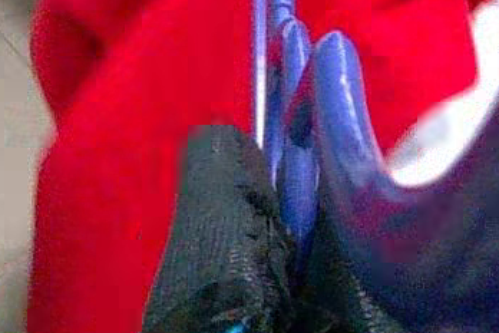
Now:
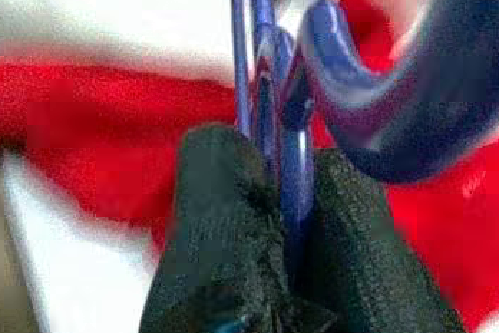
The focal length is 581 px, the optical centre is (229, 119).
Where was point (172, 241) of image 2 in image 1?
on the gripper
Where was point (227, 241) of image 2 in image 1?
on the gripper
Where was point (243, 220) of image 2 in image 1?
on the gripper
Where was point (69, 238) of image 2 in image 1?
hidden
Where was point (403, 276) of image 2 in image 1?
on the gripper
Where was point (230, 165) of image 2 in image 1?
on the gripper
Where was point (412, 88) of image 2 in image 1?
on the gripper
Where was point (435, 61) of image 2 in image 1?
on the gripper
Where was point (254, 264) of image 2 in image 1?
on the gripper
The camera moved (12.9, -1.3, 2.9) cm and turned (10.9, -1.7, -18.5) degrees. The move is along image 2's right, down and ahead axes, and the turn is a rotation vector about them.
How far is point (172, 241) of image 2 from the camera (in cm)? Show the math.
Same point in image 1: it moves with the camera, so can't triangulate
Depth ≈ 6.8 cm
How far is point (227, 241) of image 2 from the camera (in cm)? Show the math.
Same point in image 1: it moves with the camera, so can't triangulate
Depth ≈ 6.4 cm
